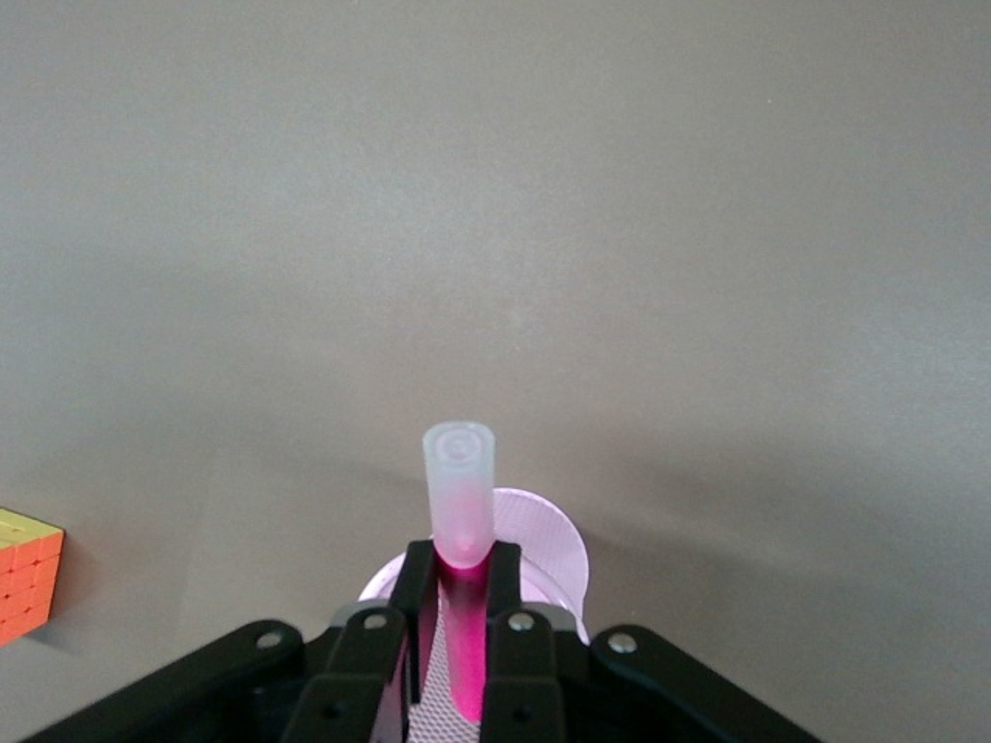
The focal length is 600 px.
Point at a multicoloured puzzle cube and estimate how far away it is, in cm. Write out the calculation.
Pixel: (28, 570)
Edges: (32, 519), (32, 630)
Apparent size = 630 - 519 = 111 px
True size ~ 6.5 cm
Depth = focal length * true size / apparent size = 600 * 6.5 / 111 = 35.1 cm
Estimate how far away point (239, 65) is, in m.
0.316
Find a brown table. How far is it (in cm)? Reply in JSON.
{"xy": [620, 234], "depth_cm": 28.9}
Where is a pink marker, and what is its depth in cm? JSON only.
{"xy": [459, 534], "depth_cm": 14.4}
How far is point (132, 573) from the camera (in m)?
0.343
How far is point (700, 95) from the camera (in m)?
0.280
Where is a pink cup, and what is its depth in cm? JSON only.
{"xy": [547, 544], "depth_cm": 27.1}
